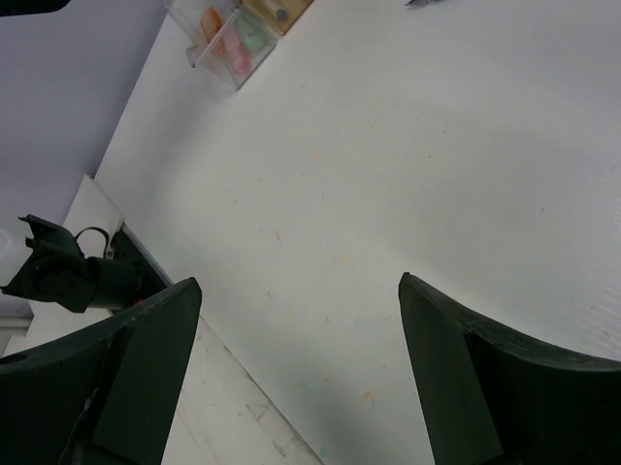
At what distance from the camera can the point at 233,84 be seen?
1.468 feet

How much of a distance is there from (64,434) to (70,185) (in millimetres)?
718

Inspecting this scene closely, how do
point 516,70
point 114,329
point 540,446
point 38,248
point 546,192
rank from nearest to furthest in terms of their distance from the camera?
point 540,446 < point 114,329 < point 546,192 < point 516,70 < point 38,248

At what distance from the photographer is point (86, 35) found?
0.576 m

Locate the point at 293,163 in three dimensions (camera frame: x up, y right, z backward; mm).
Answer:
(71, -19, -380)

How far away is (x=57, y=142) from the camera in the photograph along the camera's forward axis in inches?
24.43

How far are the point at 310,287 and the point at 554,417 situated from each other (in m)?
0.288

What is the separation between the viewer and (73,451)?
72 mm

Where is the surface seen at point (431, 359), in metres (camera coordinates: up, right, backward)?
(-0.036, 0.034, -0.111)

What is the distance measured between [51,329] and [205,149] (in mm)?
430

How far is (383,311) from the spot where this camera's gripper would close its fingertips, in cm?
16.2

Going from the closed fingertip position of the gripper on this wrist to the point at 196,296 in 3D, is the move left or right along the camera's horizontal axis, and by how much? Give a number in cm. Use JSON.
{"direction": "left", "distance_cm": 3.9}

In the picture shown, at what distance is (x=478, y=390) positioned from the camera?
0.260 feet

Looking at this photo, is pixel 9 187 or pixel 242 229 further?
pixel 9 187

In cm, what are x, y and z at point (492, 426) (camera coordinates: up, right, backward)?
(-3.7, 3.5, -7.3)

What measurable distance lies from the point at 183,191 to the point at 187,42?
0.236 meters

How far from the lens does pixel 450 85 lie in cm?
29.6

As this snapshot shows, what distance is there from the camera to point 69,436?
70 mm

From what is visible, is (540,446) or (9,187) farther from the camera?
(9,187)

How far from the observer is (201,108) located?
0.497 meters

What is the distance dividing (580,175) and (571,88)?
6.0cm

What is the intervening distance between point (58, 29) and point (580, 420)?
2.367ft

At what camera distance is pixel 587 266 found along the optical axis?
0.733 feet

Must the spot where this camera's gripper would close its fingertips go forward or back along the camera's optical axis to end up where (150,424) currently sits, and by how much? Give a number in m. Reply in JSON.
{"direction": "back", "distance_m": 0.045}

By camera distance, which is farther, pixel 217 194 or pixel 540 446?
pixel 217 194

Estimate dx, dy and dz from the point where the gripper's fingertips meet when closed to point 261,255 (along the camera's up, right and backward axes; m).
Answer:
(-0.001, -0.046, -0.234)

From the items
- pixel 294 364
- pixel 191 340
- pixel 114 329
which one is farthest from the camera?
pixel 294 364
